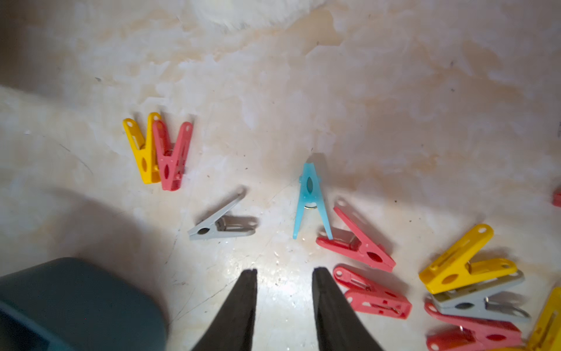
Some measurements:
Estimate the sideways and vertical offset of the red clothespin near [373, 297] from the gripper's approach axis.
right 0.057 meters, down 0.042 meters
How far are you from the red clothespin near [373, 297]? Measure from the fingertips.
around 0.075 meters
